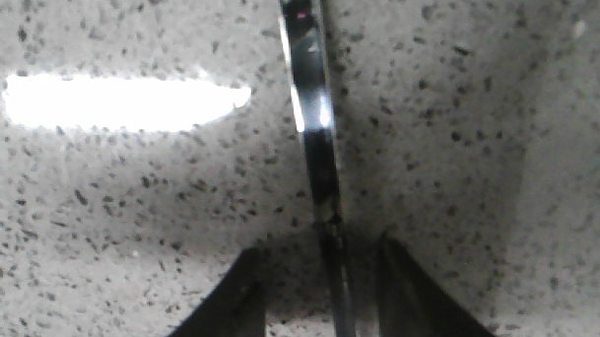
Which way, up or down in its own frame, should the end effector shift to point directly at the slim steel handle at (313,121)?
Up.
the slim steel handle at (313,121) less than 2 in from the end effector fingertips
Yes.
